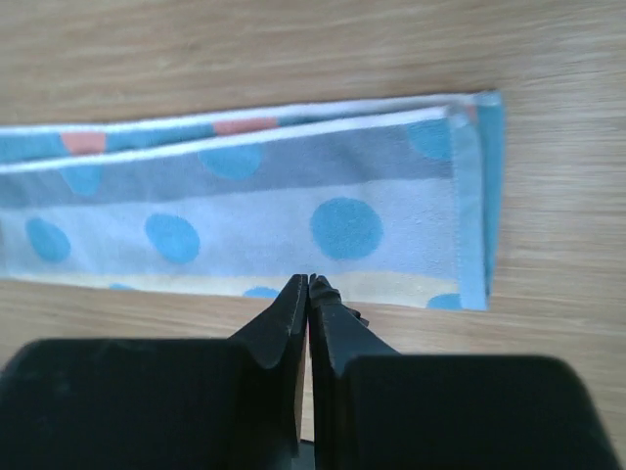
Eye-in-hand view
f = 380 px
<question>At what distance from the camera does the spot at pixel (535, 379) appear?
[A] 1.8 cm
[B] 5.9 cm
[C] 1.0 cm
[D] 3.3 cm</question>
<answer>[D]</answer>
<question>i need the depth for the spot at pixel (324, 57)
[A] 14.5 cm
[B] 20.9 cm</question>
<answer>[B]</answer>
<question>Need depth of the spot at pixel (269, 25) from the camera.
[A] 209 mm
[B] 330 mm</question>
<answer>[A]</answer>
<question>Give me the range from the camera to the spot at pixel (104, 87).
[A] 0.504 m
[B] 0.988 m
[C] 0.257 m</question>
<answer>[C]</answer>
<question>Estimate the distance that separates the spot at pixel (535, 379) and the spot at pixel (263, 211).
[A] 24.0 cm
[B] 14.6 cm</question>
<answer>[A]</answer>
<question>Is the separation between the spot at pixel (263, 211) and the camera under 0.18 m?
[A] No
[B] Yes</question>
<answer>[A]</answer>
